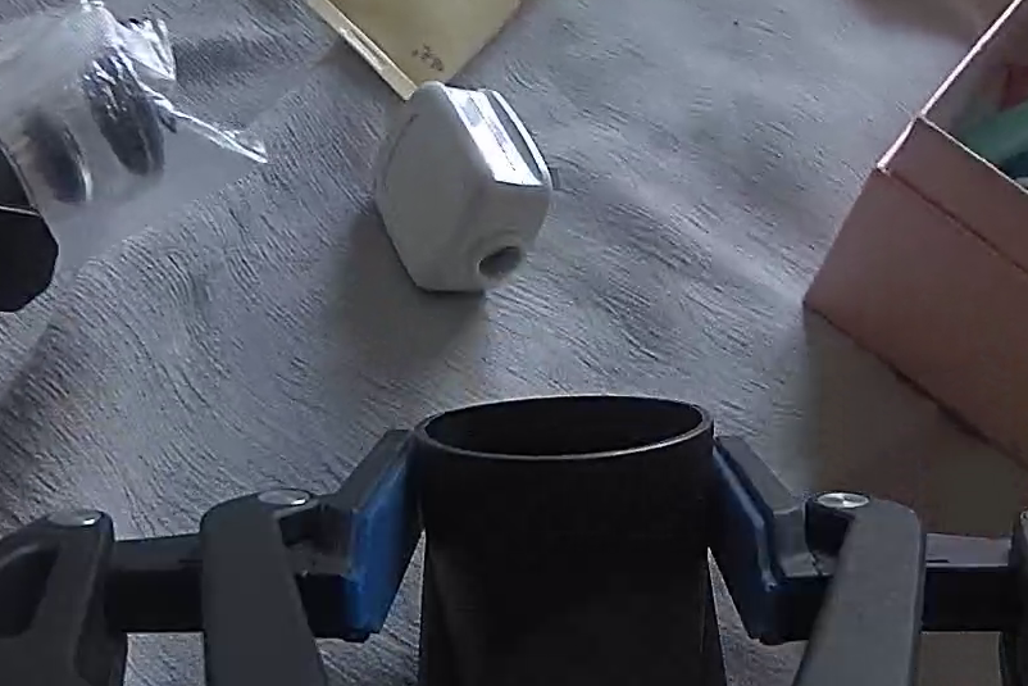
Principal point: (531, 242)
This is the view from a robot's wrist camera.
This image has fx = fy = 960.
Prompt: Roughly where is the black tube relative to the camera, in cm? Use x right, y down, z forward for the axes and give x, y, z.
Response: 0.1, 3.8, 11.0

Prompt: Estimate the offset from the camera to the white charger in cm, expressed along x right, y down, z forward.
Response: -2.1, -0.9, 21.4

